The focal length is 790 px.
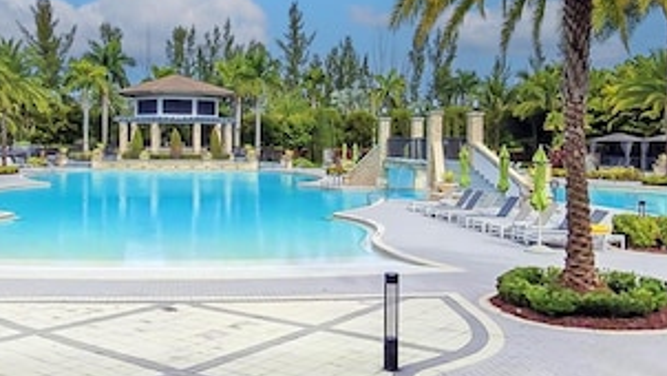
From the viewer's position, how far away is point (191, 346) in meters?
8.71

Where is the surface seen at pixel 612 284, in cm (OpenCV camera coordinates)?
(358, 122, 1101)

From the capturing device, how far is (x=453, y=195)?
2647 cm

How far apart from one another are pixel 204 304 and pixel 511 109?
4768 centimetres

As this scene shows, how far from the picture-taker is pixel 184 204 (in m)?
29.3

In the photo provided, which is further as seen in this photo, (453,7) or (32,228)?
(32,228)

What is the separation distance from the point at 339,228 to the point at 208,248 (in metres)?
4.65

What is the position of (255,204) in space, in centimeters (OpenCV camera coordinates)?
(-297, 60, 2939)

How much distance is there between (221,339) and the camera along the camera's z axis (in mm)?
9053

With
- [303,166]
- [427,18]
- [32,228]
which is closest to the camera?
[427,18]

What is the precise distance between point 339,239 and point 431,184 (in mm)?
11370

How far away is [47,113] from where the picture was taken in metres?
54.3

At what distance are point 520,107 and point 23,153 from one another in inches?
1318

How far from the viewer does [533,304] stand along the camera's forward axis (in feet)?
34.4

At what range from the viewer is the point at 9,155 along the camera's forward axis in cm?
4750

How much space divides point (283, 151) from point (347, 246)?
119 feet

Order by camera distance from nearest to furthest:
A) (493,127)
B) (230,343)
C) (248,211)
(230,343) < (248,211) < (493,127)

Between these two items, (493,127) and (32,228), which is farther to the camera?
(493,127)

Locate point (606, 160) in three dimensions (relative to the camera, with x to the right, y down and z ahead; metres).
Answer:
(17.65, -1.97, 54.77)

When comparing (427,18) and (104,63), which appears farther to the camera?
(104,63)

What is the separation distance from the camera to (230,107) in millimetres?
59143

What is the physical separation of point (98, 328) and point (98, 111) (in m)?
51.9

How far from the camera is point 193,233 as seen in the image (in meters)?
21.4
